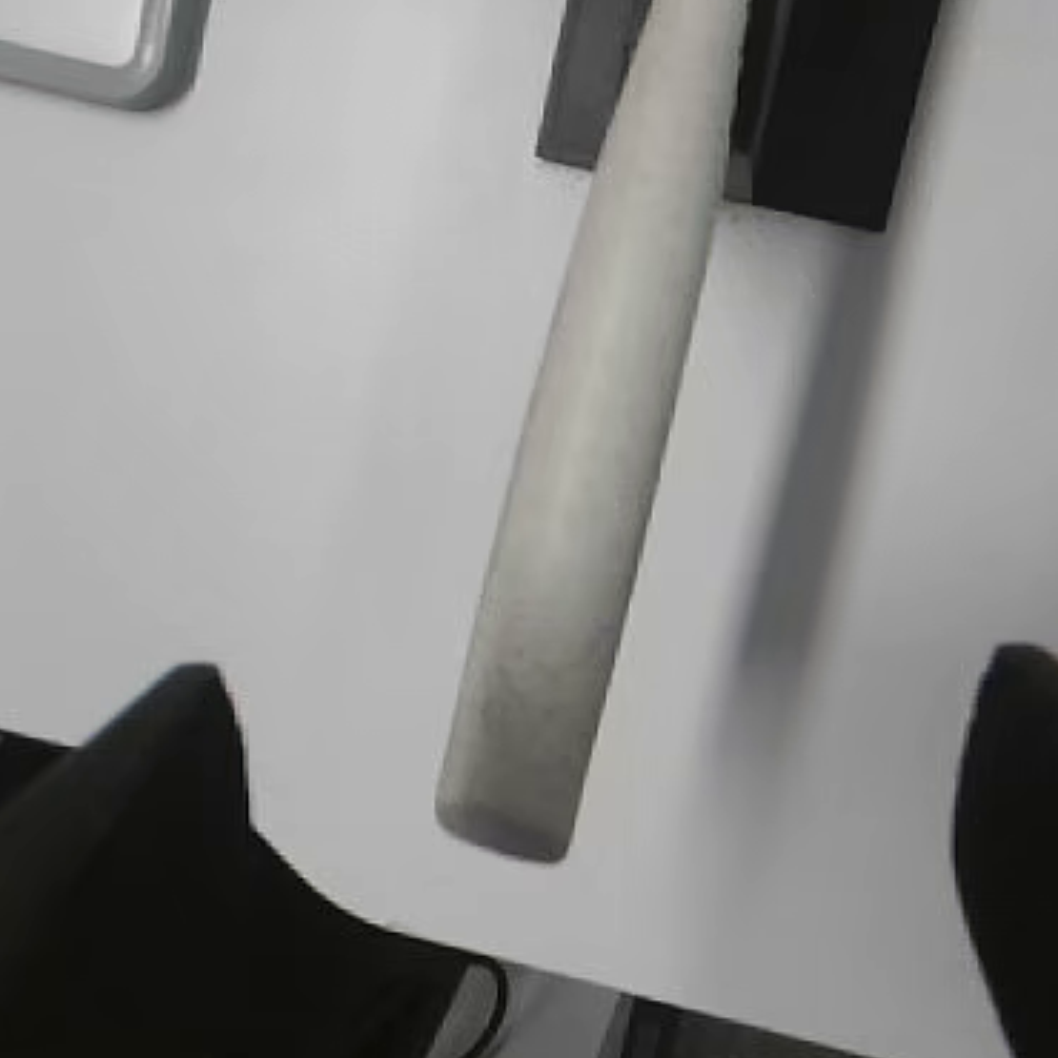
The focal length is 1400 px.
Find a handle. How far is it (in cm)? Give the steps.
Position in the image: (599, 418)
Opposite edges: (549, 346), (680, 378)
Apparent size = sqrt((680 - 549)^2 + (378 - 346)^2) = 135 px
Actual size: about 1.7 cm
Depth = focal length * actual size / apparent size = 1400 * 1.7 / 135 = 17.6 cm
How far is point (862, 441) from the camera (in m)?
0.312
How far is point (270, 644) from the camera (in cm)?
33.0
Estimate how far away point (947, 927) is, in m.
0.329
